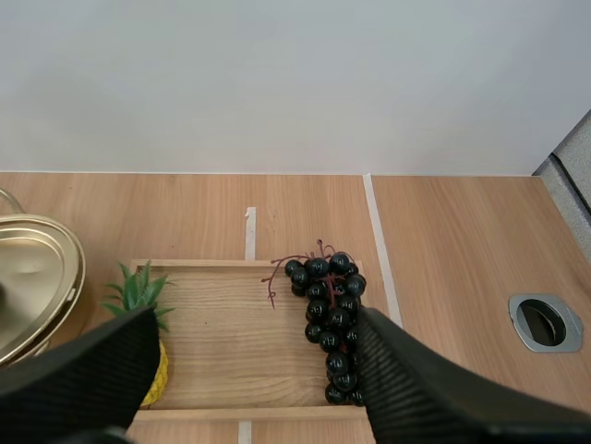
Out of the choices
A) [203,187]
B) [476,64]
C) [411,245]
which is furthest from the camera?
[203,187]

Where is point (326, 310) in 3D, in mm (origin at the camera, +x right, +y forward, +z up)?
(27, 340, -80)

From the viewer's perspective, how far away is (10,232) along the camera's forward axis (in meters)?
0.354

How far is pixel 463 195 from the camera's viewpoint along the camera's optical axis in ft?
1.674

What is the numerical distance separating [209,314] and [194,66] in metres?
0.260

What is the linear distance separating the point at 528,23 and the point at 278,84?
25.5 centimetres

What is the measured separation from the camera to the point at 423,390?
0.068 m

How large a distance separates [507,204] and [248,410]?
43.5 cm

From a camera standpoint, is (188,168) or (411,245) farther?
(188,168)

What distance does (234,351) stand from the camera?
1.193 feet

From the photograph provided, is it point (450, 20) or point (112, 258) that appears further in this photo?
point (112, 258)

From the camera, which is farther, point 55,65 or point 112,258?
point 112,258

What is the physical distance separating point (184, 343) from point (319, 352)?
0.138 m

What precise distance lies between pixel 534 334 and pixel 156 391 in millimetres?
402

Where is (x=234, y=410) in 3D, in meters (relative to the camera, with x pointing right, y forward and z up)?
(-0.058, 0.322, -0.167)

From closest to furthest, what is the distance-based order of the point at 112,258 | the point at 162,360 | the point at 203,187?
the point at 162,360, the point at 112,258, the point at 203,187

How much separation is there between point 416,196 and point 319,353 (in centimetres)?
26.4

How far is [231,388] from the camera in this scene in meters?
0.344

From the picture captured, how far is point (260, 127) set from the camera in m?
0.440

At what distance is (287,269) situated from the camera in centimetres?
38.0

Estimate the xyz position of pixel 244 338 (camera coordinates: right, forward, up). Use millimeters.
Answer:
(-56, 372, -117)

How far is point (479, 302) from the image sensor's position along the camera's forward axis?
42.0cm

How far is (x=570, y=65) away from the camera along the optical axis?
1.280 ft
